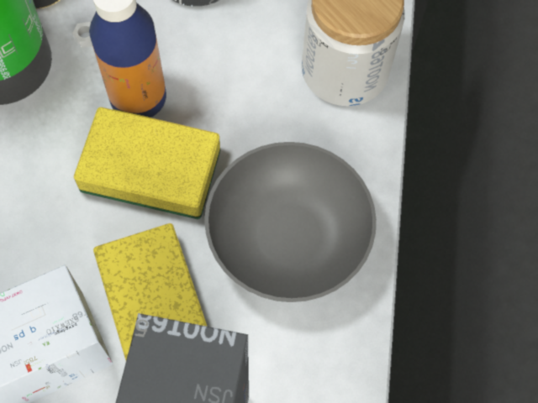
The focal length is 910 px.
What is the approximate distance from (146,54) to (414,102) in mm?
723

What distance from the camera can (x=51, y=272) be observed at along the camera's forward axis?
25.96 inches

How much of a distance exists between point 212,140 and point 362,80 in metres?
0.134

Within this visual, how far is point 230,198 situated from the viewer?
74.5 centimetres

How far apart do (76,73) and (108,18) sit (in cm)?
15.5

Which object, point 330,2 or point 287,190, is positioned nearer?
point 330,2

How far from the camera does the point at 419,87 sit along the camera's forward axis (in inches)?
52.24

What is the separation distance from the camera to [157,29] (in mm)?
826

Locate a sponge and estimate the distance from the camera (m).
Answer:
(147, 280), 0.711 m

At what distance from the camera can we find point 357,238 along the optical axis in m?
0.732

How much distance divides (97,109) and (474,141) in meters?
0.348

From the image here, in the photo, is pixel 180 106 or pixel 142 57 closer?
pixel 142 57

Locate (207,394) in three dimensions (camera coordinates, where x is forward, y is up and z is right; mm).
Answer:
(505, -107, -34)

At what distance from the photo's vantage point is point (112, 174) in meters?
0.739

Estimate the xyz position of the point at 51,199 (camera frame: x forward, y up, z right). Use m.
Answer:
(0.761, 0.002, -0.181)

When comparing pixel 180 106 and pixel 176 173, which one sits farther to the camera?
pixel 180 106

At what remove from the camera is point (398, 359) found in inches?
47.61

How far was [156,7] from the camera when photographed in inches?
32.86
